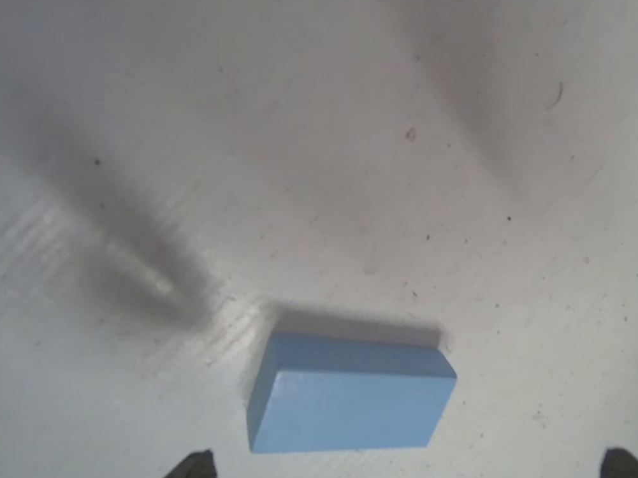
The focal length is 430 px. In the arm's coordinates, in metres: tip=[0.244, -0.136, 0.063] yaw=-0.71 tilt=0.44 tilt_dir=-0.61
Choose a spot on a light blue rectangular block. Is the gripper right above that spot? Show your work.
Light blue rectangular block: at (338, 396)
Where the gripper would land: (312, 322)
Error right in the picture ≈ 0.003 m
Error up in the picture ≈ -0.017 m
Picture right, in the arm's axes = (cos(yaw), sin(yaw)) = (cos(-0.71), sin(-0.71)) = (0.758, -0.652)
Picture up, in the arm's axes = (-sin(yaw), cos(yaw)) = (0.652, 0.758)
Move = error right * picture right + error up * picture up = 0.003 * (0.758, -0.652) + (-0.017) * (0.652, 0.758) = (-0.009, -0.015) m
Target = tip + move = (0.244, -0.136) + (-0.009, -0.015) = (0.235, -0.151) m
Distance to move = sqrt((-0.009)^2 + (-0.015)^2) = 0.017 m
Lined up (within 0.02 m)? 0.017 < 0.02, so yes
